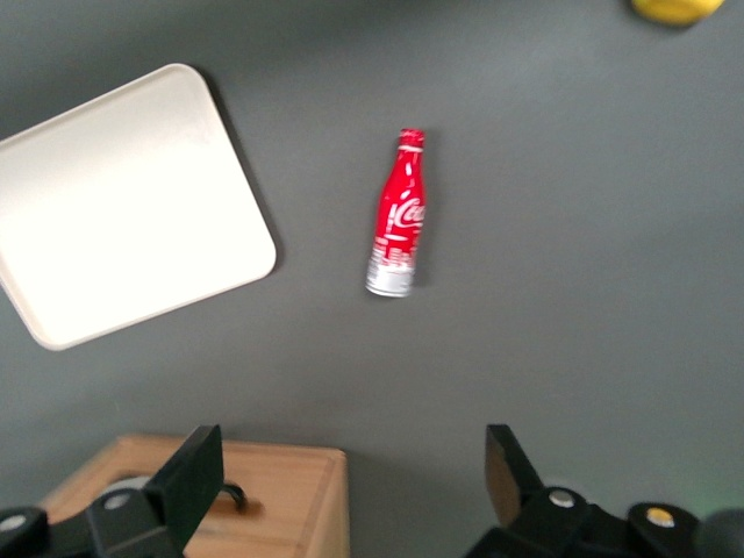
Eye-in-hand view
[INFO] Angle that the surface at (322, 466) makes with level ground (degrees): 89
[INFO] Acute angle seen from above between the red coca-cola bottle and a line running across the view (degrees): 80
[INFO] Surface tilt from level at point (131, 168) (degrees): 1
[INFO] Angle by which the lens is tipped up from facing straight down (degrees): 16
